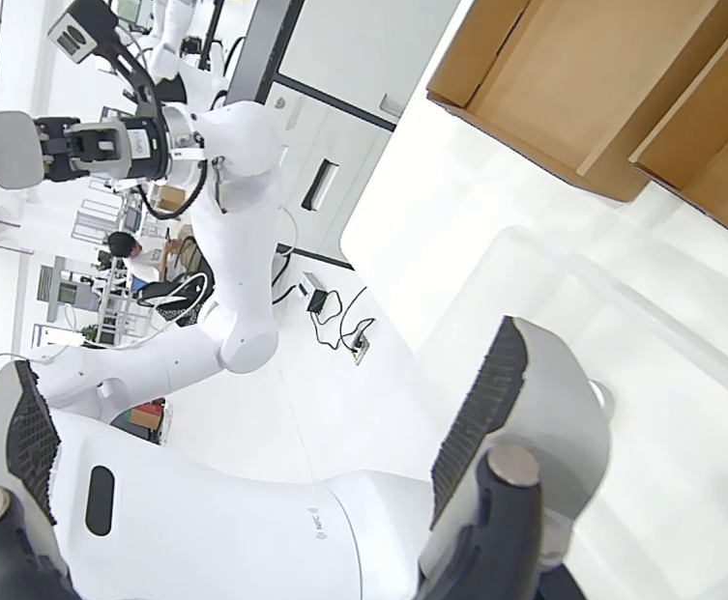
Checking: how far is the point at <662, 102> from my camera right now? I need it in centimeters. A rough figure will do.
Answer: 41 centimeters
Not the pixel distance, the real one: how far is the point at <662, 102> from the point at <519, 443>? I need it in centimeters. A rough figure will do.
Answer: 42 centimeters
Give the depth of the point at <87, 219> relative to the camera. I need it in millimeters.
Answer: 4047 millimeters
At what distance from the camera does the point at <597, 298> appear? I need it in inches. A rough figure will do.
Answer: 18 inches
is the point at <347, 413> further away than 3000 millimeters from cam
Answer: no
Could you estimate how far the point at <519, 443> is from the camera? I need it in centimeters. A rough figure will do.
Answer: 8 centimeters
